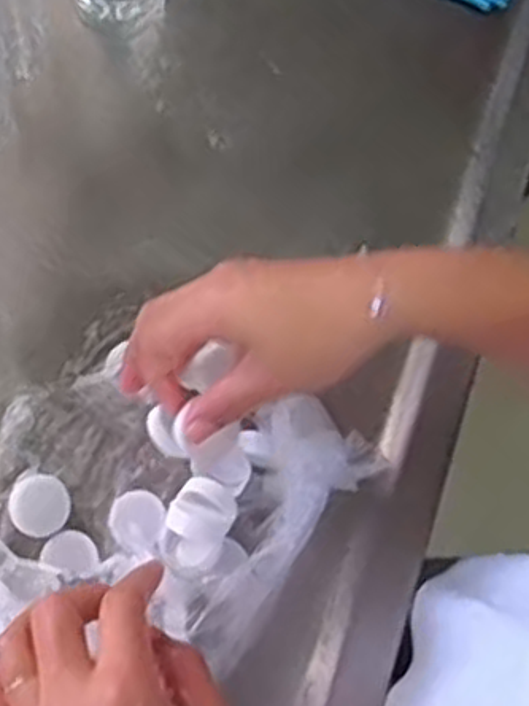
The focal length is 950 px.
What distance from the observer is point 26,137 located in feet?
2.092

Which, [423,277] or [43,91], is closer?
[423,277]

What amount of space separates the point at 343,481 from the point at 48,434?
0.537 feet

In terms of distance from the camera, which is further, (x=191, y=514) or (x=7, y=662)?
(x=191, y=514)

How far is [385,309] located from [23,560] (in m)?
0.229

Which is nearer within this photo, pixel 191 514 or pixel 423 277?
pixel 423 277

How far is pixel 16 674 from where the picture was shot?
1.341 ft

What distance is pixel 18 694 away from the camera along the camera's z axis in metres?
0.408

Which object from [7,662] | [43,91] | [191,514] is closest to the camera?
[7,662]

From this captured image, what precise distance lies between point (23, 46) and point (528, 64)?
348mm

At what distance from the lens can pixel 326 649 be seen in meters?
0.520

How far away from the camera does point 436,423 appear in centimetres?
55.9

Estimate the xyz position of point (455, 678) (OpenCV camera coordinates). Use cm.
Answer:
(7.3, 12.4, 41.7)

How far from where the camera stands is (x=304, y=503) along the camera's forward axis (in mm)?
507

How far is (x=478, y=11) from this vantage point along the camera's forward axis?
0.678 meters

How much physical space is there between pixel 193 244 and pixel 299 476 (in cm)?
16.0

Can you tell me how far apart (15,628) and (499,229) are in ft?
1.218

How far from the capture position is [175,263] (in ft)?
1.905

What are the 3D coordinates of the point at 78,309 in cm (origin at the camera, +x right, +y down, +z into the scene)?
(-11.2, -2.6, 56.3)

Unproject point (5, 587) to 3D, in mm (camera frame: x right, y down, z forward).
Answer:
(-130, 114, 487)

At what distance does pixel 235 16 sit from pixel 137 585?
419 mm

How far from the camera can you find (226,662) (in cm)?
50.5

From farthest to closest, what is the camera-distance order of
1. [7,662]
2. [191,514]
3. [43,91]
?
1. [43,91]
2. [191,514]
3. [7,662]
